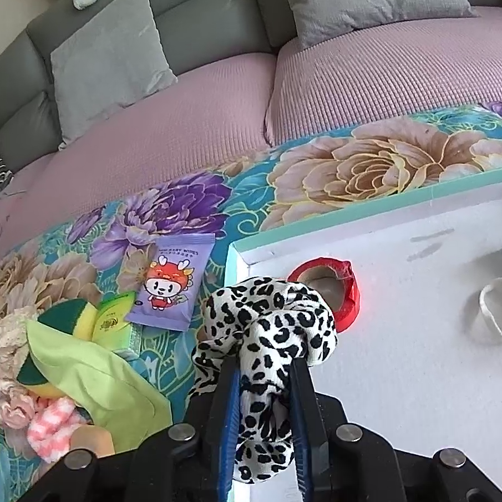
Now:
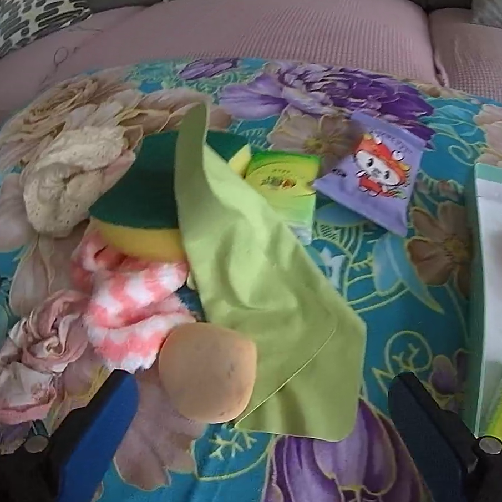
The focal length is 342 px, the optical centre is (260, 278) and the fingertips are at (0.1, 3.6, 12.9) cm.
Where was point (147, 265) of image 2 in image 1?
[52, 401]
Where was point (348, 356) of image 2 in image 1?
[163, 425]
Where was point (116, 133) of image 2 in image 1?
[29, 314]
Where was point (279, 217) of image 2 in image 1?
[108, 350]
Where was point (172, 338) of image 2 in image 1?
[72, 438]
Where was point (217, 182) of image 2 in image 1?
[55, 349]
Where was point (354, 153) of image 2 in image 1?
[144, 284]
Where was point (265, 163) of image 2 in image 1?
[104, 310]
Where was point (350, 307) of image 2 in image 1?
[161, 393]
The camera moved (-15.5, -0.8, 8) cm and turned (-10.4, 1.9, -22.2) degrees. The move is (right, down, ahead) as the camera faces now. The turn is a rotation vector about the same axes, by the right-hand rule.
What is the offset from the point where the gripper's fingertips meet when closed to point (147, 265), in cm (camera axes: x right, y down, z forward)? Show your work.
Match in image 1: (52, 401)
Lens distortion: too large to triangulate
Depth by eye ≈ 17.7 cm
Right of the camera ≈ -6.1 cm
Down from the camera ≈ -0.7 cm
Offset = (right, down, depth) - fingertips = (-6.1, -0.7, 17.7) - (0.1, 3.6, 12.9) = (-6.2, -4.3, 4.8) cm
Between the fingers? no
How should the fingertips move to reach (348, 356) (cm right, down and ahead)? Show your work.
Match in image 1: (163, 425)
Lens distortion: too large to triangulate
Depth by eye ≈ 16.7 cm
Right of the camera ≈ 4.5 cm
Down from the camera ≈ 4.0 cm
Offset = (right, down, depth) - fingertips = (4.5, 4.0, 16.7) - (0.1, 3.6, 12.9) = (4.4, 0.4, 3.8) cm
Between the fingers? no
